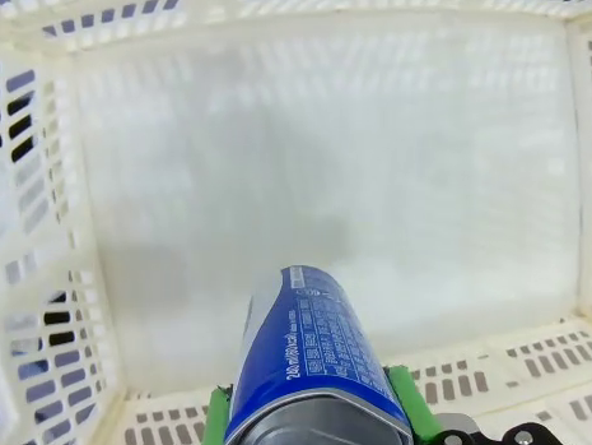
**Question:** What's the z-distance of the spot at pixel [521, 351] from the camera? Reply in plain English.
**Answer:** 29.1cm from the camera.

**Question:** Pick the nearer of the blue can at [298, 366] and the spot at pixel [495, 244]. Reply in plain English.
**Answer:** That would be the blue can at [298, 366].

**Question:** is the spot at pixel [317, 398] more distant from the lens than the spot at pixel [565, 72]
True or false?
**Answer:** False

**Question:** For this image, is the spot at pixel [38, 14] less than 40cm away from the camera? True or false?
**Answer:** True

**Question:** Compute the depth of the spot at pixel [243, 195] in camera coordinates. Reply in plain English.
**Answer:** The camera is 28.8cm from the spot at pixel [243, 195].

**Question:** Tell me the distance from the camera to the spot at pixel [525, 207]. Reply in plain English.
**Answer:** The camera is 30.5cm from the spot at pixel [525, 207].

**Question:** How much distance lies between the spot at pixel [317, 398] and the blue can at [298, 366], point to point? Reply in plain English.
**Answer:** About 1.3cm, straight-line.

